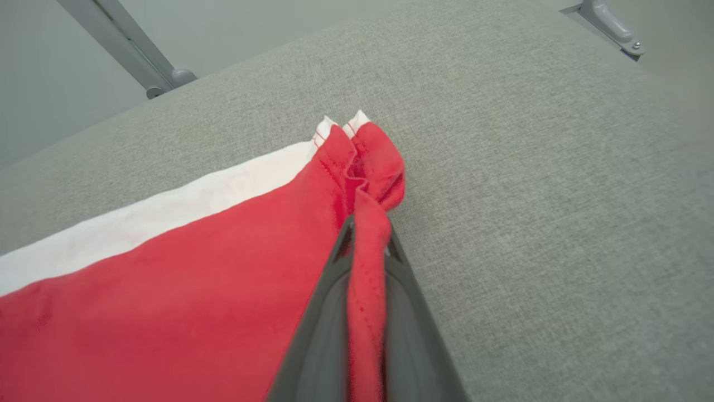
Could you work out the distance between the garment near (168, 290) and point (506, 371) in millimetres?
151 mm

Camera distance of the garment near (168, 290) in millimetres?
129 mm

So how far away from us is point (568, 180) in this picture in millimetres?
138 mm

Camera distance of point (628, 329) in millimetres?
104 mm

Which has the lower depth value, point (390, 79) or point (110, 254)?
Point (110, 254)

